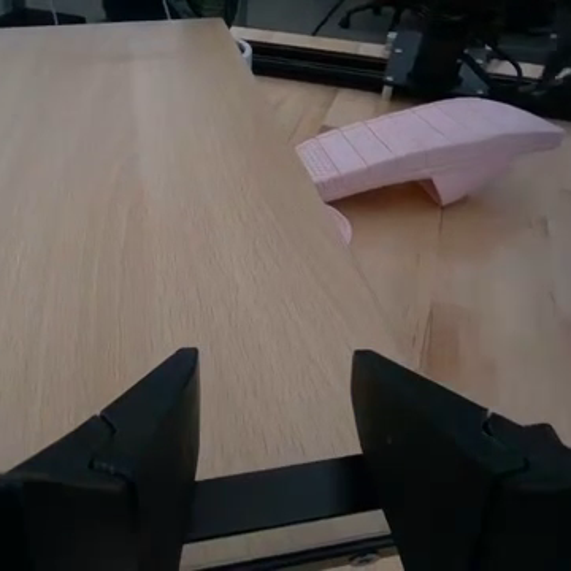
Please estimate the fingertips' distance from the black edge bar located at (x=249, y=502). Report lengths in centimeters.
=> That's about 2.7 cm.
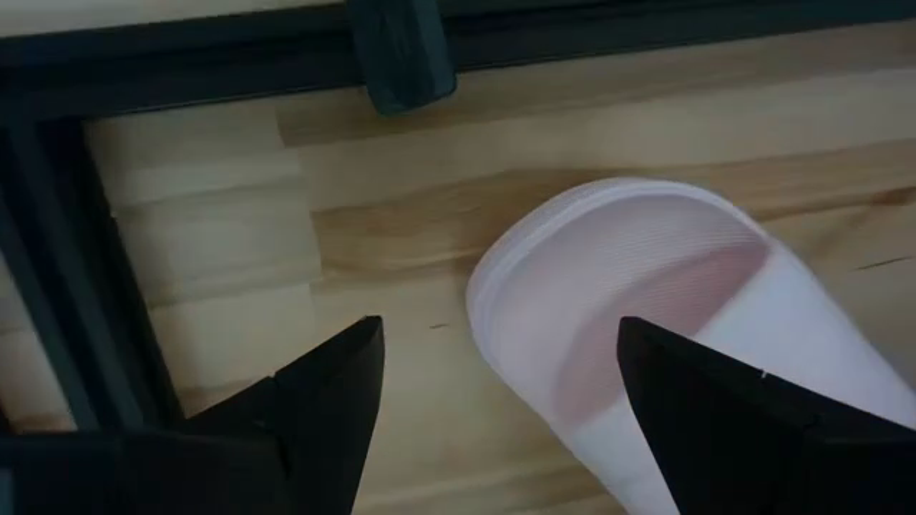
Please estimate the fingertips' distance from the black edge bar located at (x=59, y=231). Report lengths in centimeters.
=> That's about 13.2 cm.
